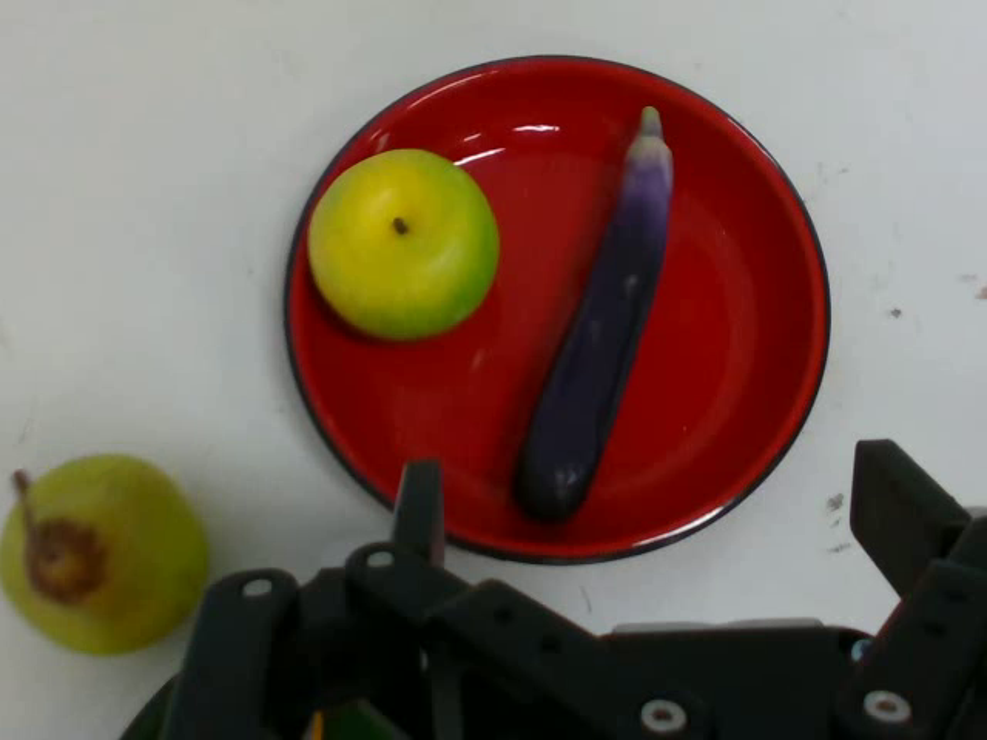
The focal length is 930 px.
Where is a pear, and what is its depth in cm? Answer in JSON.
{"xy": [99, 548], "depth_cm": 32.6}
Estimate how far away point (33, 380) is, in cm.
43.7
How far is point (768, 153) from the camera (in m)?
0.44
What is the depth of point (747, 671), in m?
0.11
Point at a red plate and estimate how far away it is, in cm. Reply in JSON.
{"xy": [739, 309], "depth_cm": 44.2}
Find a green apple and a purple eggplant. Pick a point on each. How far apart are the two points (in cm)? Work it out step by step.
Green apple: at (404, 244), depth ≈ 38.7 cm
Purple eggplant: at (602, 332), depth ≈ 40.0 cm
Gap across the image ≈ 9.1 cm
Depth gap = 40.0 - 38.7 = 1.3 cm
Distance = √(gap across the image² + depth gap²) = √(9.1² + 1.3²) = 9.2 cm
